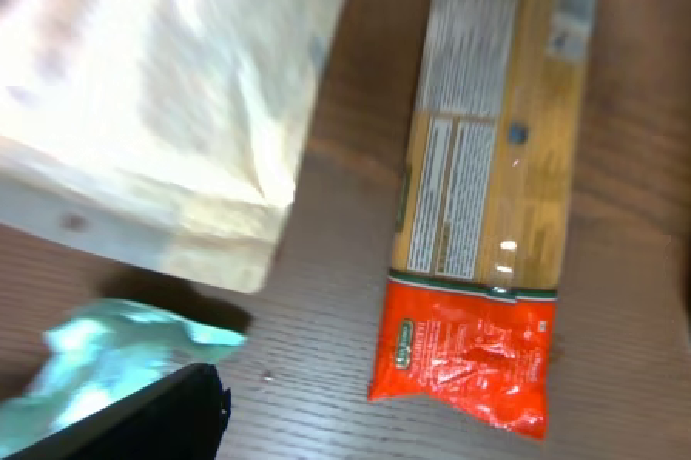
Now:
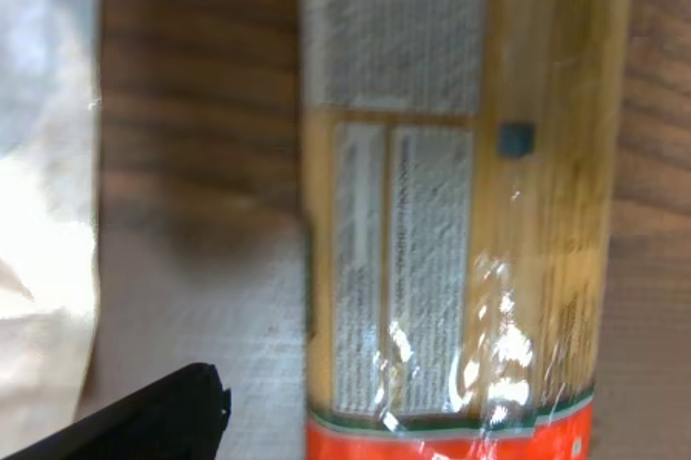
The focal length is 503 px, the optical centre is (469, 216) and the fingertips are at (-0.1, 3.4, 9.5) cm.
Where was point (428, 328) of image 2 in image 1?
[462, 228]
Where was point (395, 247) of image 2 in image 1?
[451, 181]
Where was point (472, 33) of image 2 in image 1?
[500, 81]
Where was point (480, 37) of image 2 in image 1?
[504, 84]
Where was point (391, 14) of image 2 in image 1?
[463, 70]
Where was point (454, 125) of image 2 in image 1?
[487, 124]
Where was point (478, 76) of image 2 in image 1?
[501, 101]
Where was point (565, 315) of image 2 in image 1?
[538, 237]
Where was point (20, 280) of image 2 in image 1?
[262, 184]
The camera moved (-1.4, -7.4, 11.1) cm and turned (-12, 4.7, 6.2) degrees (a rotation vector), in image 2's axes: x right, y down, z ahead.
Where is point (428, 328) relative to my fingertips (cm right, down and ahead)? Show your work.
Same point in image 1: (462, 228)
Lens distortion: small
With the camera's turn undone = (462, 228) rotated by (12, -4.7, -6.2) degrees = (416, 125)
Shift in y = 125 − 328 = -203 px
Pixels from centre = 125 − 216 = -91 px
Depth = (focal length × move down − pixels from centre × move ahead) ÷ shift = (503 × (-7.4) − (-91) × 11.1) ÷ (-203) = (-3722.2 − (-1010.1)) ÷ (-203) = -2712.1 ÷ (-203) = 13.4 cm
Right of the camera = (x − centre x) × depth ÷ focal length = (428 − 469) × 13.4 ÷ 503 = -1.1 cm
Down from the camera = (y − centre y) × depth ÷ focal length = (328 − 216) × 13.4 ÷ 503 = 3.0 cm
Offset = (right, down, depth) − fingertips = (-1.1, 3.0, 13.4) − (-0.1, 3.4, 9.5) = (-1.0, -0.4, 3.9) cm
Would the fingertips close on that exact spot? no
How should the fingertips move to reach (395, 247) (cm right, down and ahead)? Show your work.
Same point in image 1: (451, 181)
Lens distortion: small
With the camera's turn undone = (451, 181) rotated by (12, -4.7, -6.2) degrees = (398, 76)
Shift in y = 76 − 247 = -171 px
Pixels from centre = 76 − 216 = -140 px
Depth = (focal length × move down − pixels from centre × move ahead) ÷ shift = (503 × (-7.4) − (-140) × 11.1) ÷ (-171) = (-3722.2 − (-1554)) ÷ (-171) = -2168.2 ÷ (-171) = 12.7 cm
Right of the camera = (x − centre x) × depth ÷ focal length = (395 − 469) × 12.7 ÷ 503 = -1.9 cm
Down from the camera = (y − centre y) × depth ÷ focal length = (247 − 216) × 12.7 ÷ 503 = 0.8 cm
Offset = (right, down, depth) − fingertips = (-1.9, 0.8, 12.7) − (-0.1, 3.4, 9.5) = (-1.8, -2.6, 3.2) cm
Would the fingertips close on that exact spot? no
